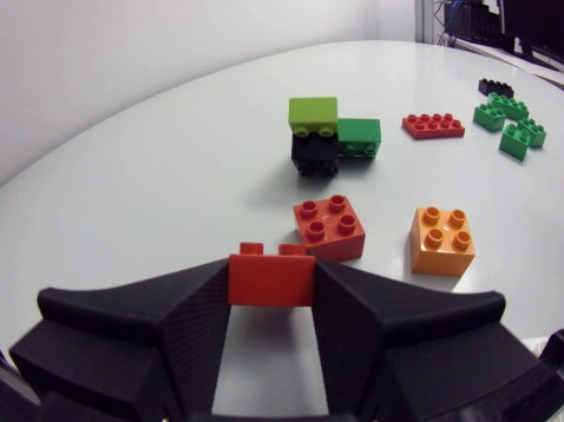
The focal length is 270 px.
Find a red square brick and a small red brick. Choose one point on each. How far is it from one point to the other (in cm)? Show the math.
Red square brick: at (329, 226), depth: about 13.2 cm
Small red brick: at (271, 275), depth: about 9.4 cm
Gap in the image plane: about 3.2 cm
Depth gap = 13.2 - 9.4 = 3.8 cm
Straight-line distance = sqrt(gap in the image plane^2 + depth gap^2) = sqrt(3.2^2 + 3.8^2) = 5.0 cm
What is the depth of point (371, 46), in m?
0.637
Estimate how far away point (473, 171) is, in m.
0.175
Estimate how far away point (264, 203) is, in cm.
18.3
